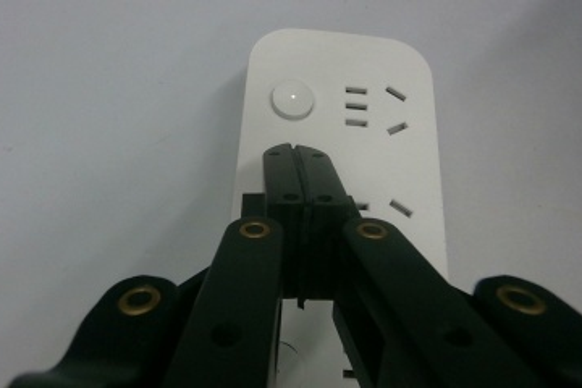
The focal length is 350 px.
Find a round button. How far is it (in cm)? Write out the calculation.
Position in the image: (290, 96)
Opposite edges: (272, 100), (312, 100)
Apparent size = 312 − 272 = 40 px
Physical size ≈ 1.4 cm
Depth = focal length × physical size ÷ apparent size = 350 × 1.4 ÷ 40 = 12.2 cm
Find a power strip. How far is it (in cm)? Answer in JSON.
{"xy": [338, 92], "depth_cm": 12.4}
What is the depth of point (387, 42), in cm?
13.2
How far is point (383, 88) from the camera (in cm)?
12.6
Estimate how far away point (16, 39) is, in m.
0.16
